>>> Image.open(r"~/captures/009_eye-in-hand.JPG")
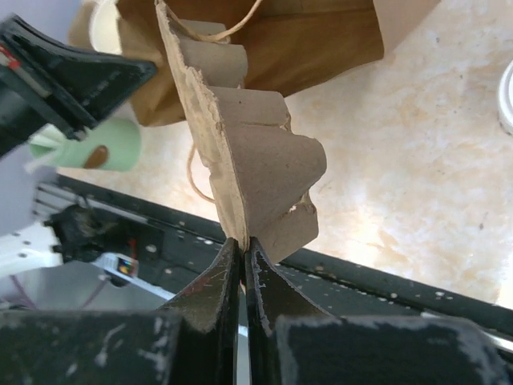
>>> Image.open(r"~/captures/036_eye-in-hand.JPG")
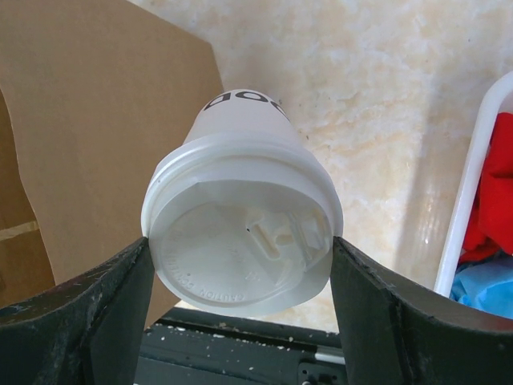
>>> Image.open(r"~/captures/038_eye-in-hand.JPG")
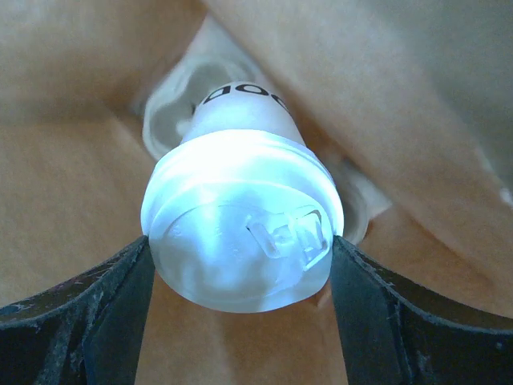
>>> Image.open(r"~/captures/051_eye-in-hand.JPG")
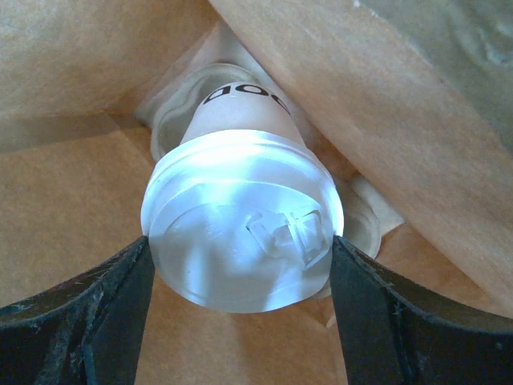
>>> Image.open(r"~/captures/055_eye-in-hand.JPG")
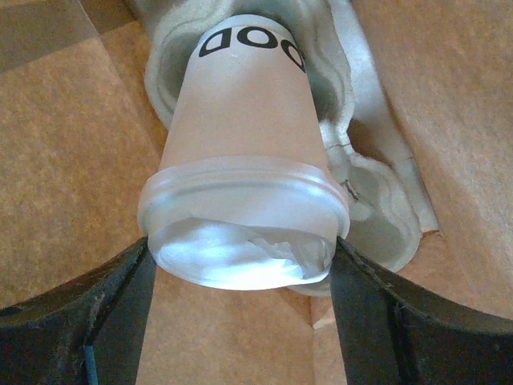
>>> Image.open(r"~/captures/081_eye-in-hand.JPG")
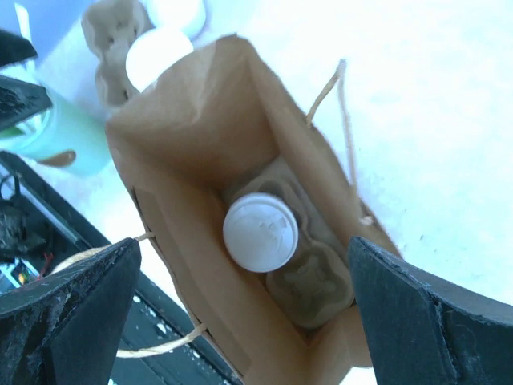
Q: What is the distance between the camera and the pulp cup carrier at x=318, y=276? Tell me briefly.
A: Close to 499 millimetres.
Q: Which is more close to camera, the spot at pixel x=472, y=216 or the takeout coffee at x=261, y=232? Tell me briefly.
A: the takeout coffee at x=261, y=232
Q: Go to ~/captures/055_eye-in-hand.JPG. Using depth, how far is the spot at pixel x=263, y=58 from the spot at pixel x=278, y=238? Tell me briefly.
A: Estimated: 94 millimetres.
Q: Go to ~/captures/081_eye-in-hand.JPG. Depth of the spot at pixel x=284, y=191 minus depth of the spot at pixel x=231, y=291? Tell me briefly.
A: Estimated 210 millimetres.
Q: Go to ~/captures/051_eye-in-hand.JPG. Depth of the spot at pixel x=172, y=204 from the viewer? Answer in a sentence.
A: I'd estimate 122 millimetres.
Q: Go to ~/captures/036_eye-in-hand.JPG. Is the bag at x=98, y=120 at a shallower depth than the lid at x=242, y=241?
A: no
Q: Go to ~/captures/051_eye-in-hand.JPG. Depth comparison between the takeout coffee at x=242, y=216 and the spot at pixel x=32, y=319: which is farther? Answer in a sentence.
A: The takeout coffee at x=242, y=216 lies farther out.
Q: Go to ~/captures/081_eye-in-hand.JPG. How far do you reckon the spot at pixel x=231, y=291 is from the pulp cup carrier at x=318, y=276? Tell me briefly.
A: approx 209 millimetres
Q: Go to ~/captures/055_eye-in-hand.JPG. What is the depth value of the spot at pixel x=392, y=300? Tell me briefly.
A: 83 millimetres from the camera.
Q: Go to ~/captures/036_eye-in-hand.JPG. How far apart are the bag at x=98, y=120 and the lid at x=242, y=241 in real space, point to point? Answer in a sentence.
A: I'd say 155 millimetres.
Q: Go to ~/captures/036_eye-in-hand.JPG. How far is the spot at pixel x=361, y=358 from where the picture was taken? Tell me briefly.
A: Somewhere near 104 millimetres.
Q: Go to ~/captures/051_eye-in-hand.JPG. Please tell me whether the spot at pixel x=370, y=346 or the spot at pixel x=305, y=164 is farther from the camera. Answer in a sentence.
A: The spot at pixel x=305, y=164 is further.
